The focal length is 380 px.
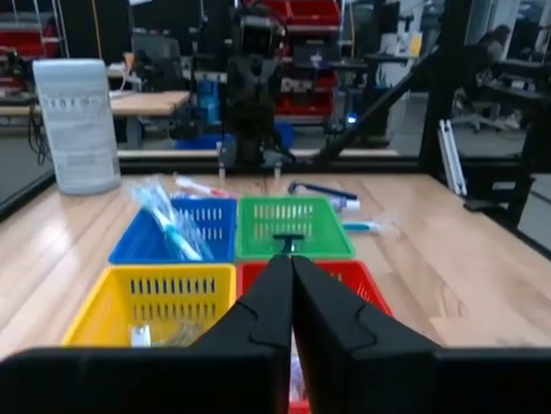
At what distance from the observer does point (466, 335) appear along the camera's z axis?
1.135ft

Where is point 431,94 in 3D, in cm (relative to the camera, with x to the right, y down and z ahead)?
(29.4, -21.2, 73.2)

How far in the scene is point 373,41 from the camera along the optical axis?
393.5cm

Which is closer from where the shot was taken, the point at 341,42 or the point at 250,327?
the point at 250,327

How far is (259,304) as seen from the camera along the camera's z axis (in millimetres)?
74

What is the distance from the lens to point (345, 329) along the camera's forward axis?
0.215 ft

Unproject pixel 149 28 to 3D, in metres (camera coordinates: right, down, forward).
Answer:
(-1.374, -1.942, 4.082)

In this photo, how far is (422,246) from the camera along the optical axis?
49.7 centimetres

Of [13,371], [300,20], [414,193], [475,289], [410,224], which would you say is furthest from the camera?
[300,20]

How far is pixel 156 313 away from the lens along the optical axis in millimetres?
334

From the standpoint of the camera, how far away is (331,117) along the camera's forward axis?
4.153 meters

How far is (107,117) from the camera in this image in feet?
2.038

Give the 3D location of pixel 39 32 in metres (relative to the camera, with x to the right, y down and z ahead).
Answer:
(-2.314, -1.710, 3.596)

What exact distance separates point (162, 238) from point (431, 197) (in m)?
0.459

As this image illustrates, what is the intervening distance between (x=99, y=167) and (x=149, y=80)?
2.060 m

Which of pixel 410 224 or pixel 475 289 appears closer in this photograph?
pixel 475 289

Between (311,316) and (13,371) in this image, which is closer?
(13,371)

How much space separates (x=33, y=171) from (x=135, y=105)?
1904mm

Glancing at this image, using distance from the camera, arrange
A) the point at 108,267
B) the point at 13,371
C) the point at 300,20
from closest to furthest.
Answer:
the point at 13,371 → the point at 108,267 → the point at 300,20

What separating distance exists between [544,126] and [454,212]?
33.6 cm

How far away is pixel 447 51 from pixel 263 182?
0.408 metres

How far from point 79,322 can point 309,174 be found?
1.801 ft

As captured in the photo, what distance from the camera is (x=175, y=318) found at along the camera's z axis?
1.101 feet
